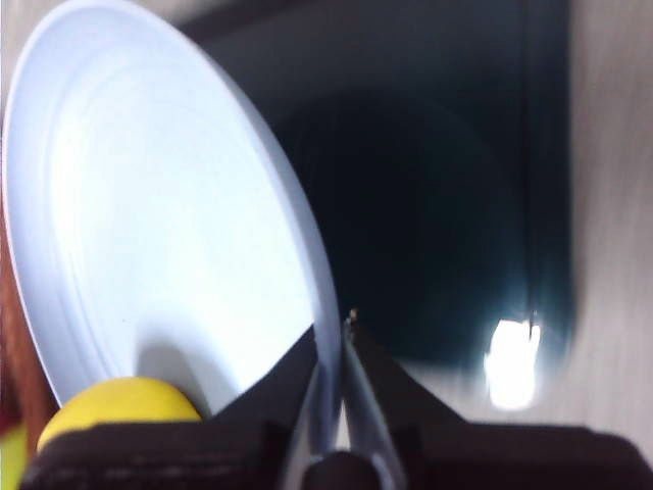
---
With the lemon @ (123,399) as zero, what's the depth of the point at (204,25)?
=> ~52 millimetres
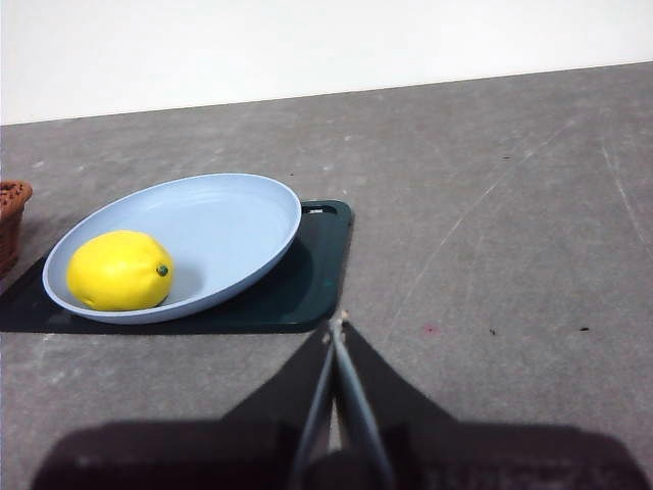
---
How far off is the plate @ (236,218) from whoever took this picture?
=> ~410 millimetres
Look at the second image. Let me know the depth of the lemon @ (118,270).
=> ~295 millimetres
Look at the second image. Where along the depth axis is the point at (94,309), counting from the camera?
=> ~307 millimetres
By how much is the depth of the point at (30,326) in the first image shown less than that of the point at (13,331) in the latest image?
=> 112 millimetres
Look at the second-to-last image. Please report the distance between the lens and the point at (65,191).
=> ~206 millimetres
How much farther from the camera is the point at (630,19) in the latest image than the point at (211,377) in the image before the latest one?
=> 463 millimetres
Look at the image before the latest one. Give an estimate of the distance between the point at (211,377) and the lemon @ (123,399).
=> ~32 millimetres
